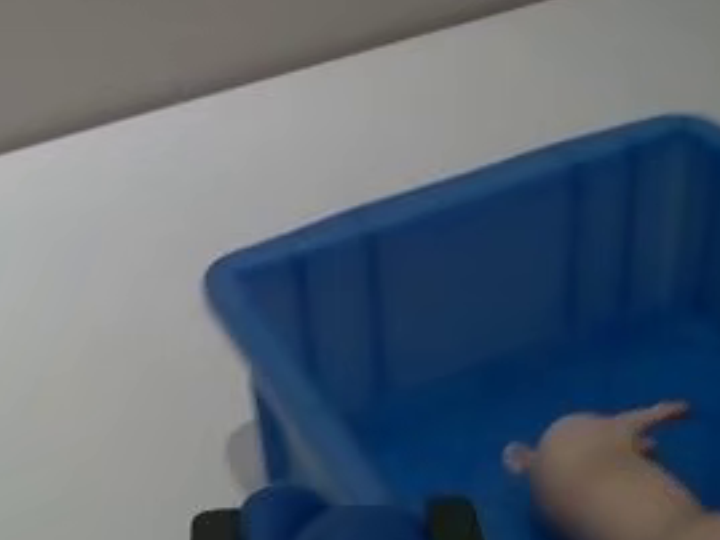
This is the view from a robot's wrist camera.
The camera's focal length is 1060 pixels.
What distance separates point (456, 477) from point (579, 340) in millimetres?
=> 73
What distance separates point (132, 212) from point (662, 60) in millimetres?
=> 260
What distance separates point (44, 169) from point (301, 252) in millimetres?
=> 228
farther from camera: point (662, 60) than point (579, 340)? (yes/no)
=> yes
